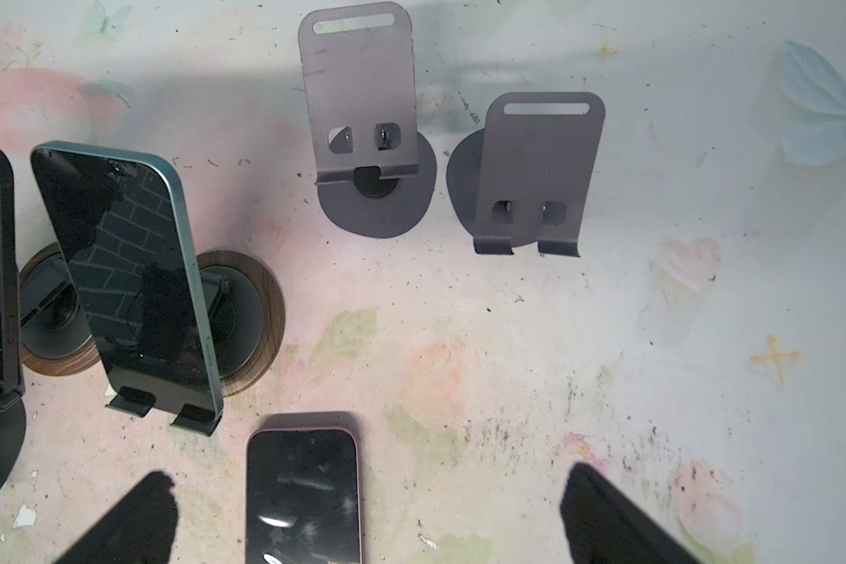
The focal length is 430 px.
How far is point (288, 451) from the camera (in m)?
0.27
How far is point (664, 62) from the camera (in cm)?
30.3
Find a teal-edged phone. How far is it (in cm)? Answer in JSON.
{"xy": [131, 268], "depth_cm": 20.5}
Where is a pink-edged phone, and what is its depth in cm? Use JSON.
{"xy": [303, 512], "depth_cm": 26.0}
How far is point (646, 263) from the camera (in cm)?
27.6
